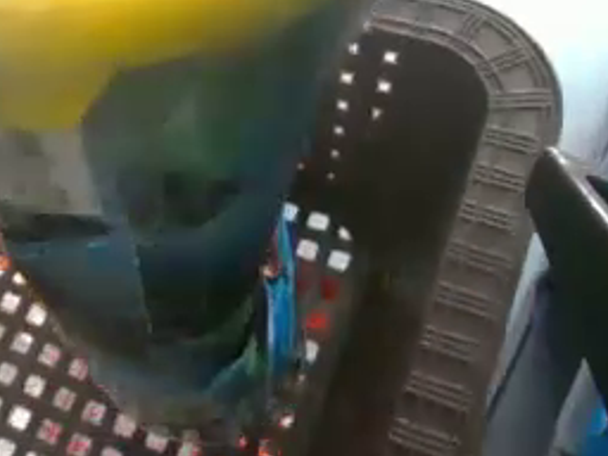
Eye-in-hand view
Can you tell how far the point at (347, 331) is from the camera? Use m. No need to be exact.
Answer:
0.28m or so.
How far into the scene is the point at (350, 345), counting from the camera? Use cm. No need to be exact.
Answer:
Its depth is about 27cm.
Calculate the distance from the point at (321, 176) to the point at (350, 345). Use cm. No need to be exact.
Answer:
About 6cm, straight-line.
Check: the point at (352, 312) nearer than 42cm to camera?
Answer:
yes
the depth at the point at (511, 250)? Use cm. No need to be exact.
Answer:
That's 20cm.
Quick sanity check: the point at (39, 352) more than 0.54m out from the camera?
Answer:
no
